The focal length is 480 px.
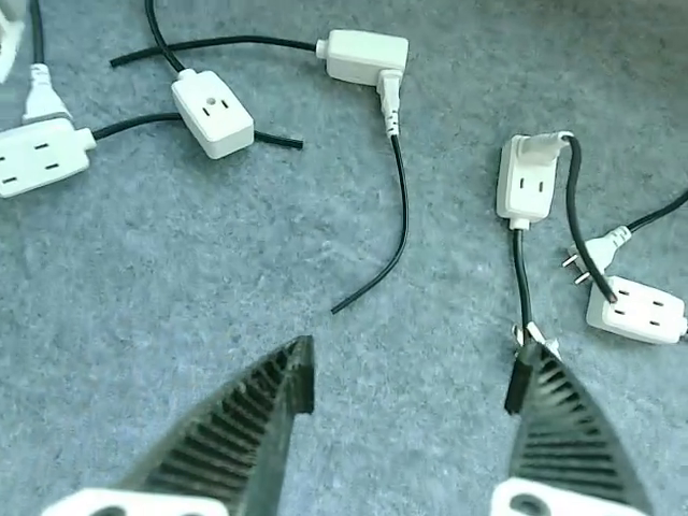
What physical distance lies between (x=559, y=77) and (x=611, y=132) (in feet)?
0.165

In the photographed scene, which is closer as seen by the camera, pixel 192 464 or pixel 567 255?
pixel 192 464

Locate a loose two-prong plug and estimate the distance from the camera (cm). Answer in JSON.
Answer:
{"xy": [604, 242], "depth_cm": 29.9}

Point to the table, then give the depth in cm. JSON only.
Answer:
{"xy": [216, 280], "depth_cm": 28.2}

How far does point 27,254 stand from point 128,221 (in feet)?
0.188

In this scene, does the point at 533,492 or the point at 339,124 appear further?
the point at 339,124

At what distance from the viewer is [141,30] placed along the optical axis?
1.014ft

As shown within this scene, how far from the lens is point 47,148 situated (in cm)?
26.3

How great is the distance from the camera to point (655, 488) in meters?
0.278

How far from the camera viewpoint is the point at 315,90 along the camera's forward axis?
31.2cm

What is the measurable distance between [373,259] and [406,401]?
0.277ft

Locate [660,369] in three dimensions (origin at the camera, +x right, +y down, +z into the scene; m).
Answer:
(0.186, 0.067, 0.293)

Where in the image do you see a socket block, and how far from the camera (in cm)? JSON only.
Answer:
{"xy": [636, 307], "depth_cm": 27.7}

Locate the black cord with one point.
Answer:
(570, 210)

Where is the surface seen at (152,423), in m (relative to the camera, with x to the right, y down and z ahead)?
(-0.108, 0.089, 0.264)

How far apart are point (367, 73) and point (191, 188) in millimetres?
129

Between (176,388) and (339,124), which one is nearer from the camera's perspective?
(176,388)

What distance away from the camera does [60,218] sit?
28.1 centimetres

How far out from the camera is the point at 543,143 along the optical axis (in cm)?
28.3

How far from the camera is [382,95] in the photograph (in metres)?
0.303

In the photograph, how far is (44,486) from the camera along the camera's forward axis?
25.3cm
